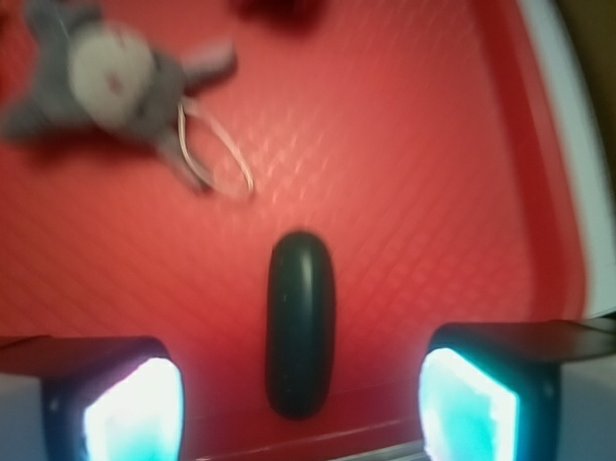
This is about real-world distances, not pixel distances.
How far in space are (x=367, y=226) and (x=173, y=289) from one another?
8.5 centimetres

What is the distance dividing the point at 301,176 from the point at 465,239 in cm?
7.8

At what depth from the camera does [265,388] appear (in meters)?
0.129

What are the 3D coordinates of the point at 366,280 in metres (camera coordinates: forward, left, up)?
(0.143, -0.025, -0.021)

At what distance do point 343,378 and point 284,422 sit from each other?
0.098 ft

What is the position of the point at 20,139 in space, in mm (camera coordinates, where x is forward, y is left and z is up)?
(108, 102, 33)

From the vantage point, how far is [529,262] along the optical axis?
0.154m

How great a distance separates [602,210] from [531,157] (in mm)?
58

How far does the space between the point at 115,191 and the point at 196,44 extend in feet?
0.238

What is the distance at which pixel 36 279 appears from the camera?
0.406ft

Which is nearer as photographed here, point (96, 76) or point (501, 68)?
point (96, 76)

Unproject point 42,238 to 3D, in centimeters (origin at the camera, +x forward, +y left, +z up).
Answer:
(12.5, 10.8, -0.3)

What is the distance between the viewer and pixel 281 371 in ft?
0.400

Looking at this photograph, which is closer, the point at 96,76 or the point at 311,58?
the point at 96,76

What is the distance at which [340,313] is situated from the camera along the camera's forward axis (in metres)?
0.141

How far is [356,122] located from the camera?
148mm

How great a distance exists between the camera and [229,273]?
13.5cm

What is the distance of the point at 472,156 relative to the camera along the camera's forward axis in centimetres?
15.4

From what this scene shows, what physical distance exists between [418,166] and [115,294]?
13.9 centimetres

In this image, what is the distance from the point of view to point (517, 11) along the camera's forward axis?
14.7cm
